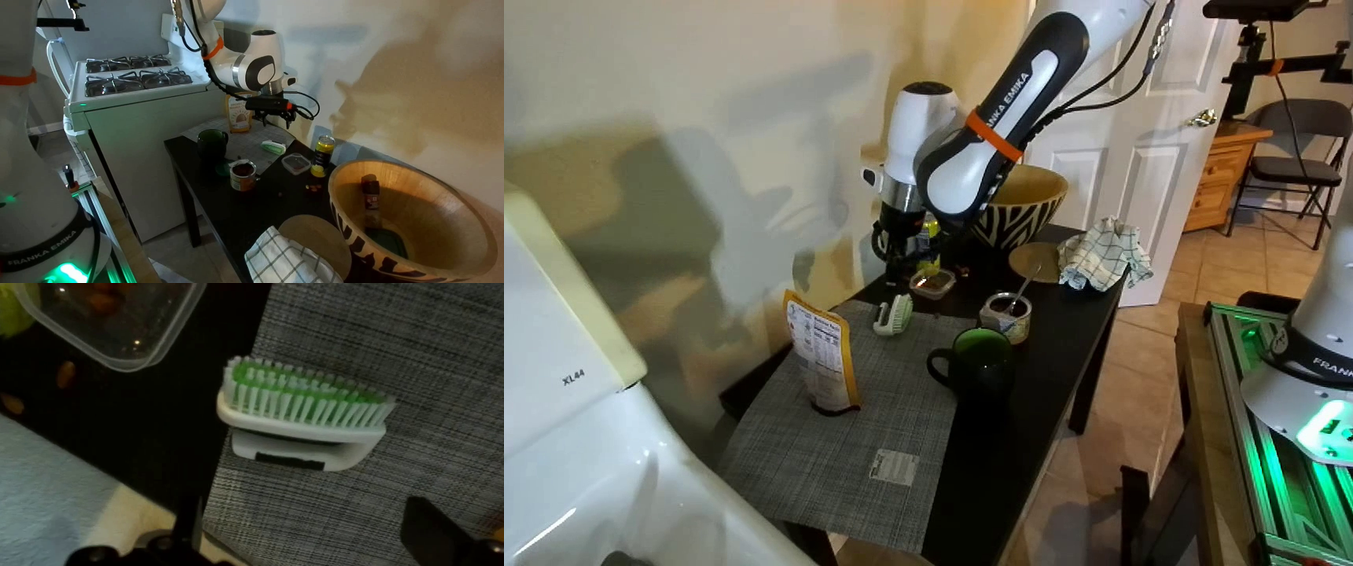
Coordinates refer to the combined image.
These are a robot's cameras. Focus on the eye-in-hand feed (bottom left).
What gripper opening do I need for the white plastic hand brush @ [304, 411]?
1) 8.6 cm
2) 12.8 cm
3) 5.8 cm
3
Please estimate how far the grey checked woven mat @ [453, 400] lies from the white plastic hand brush @ [304, 411].
1) 4.9 cm
2) 10.1 cm
3) 20.8 cm
4) 2.3 cm
2
Measure longest side of the white plastic hand brush @ [304, 411].
1) 10.4 cm
2) 20.5 cm
3) 40.6 cm
4) 80.5 cm
1
